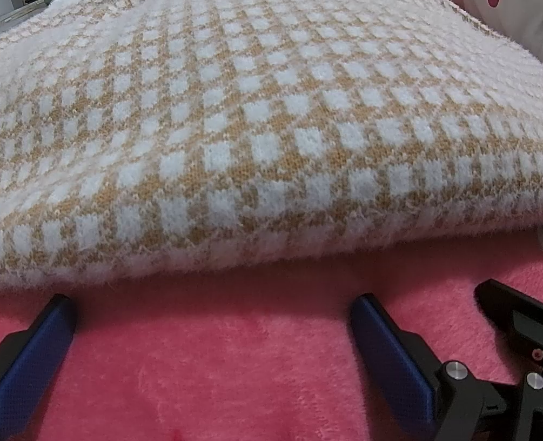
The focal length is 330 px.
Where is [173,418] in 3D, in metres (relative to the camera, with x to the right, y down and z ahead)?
(-0.026, 0.059, 0.083)

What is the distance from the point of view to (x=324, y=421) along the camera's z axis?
8.6 cm

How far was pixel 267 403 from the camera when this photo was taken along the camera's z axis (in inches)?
3.54

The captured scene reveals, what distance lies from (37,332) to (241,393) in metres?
0.064

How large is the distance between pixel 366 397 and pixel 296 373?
24 millimetres

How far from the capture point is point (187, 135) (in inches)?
4.05

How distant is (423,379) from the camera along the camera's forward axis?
0.072 metres

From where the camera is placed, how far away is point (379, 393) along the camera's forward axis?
91 millimetres

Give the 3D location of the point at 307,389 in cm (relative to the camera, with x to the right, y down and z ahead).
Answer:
(1.3, 5.2, 9.4)

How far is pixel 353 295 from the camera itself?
0.116 m

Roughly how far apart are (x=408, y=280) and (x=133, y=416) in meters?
0.104

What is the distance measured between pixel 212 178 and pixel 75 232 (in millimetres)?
46

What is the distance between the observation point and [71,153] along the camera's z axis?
11.4cm

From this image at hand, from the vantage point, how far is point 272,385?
94 millimetres

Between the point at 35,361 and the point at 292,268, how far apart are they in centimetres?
9.0

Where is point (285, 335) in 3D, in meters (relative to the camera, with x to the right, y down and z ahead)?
(0.006, 0.038, 0.105)

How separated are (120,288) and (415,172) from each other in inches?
4.26

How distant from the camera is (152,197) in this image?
0.091m
